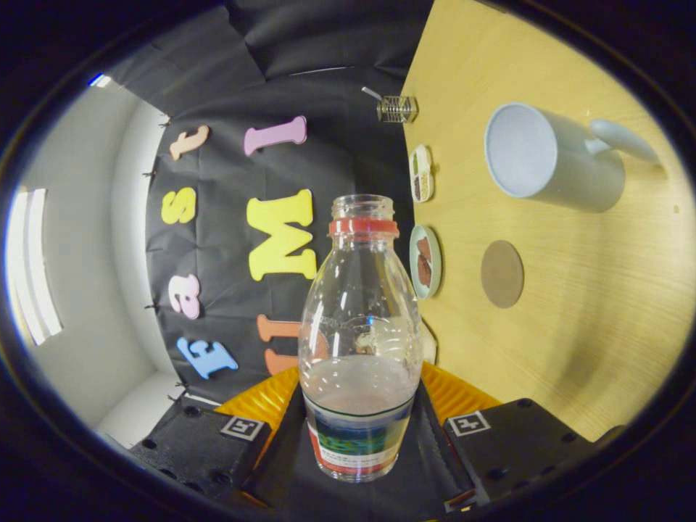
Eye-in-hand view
Prompt: For my depth test, please say which of the round brown coaster seen at x=502, y=273 and the spot at x=545, y=275 is the farther object.
Response: From the camera's viewpoint, the farther of the round brown coaster seen at x=502, y=273 and the spot at x=545, y=275 is the round brown coaster seen at x=502, y=273.

Prompt: Compute the norm of the vector from the round brown coaster seen at x=502, y=273 to the spot at x=361, y=253. Use m.
Response: From the round brown coaster seen at x=502, y=273 to the spot at x=361, y=253 it is 0.298 m.

Prompt: What's the z-distance of the spot at x=361, y=253 from the camera (m)?
Response: In camera coordinates, the spot at x=361, y=253 has a depth of 0.101 m.

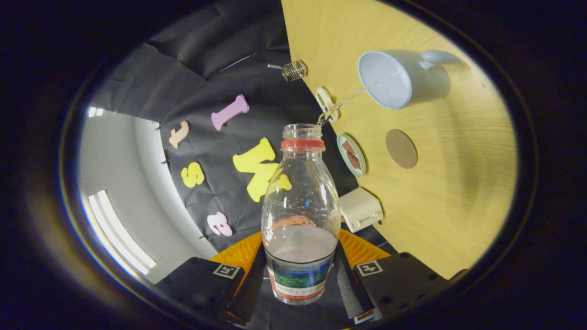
Prompt: For my depth test, please say which of the small dish seen at x=351, y=156 and the spot at x=269, y=110 is the farther object.
Response: From the camera's viewpoint, the farther of the small dish seen at x=351, y=156 and the spot at x=269, y=110 is the spot at x=269, y=110.

Prompt: Compute the norm of the vector from the coaster seen at x=401, y=149 to the small dish seen at x=351, y=156. Use m.
Response: From the coaster seen at x=401, y=149 to the small dish seen at x=351, y=156 it is 0.340 m.

Prompt: What's the z-distance of the bottle seen at x=301, y=215 from the camera (m)?
Response: In camera coordinates, the bottle seen at x=301, y=215 has a depth of 0.091 m.

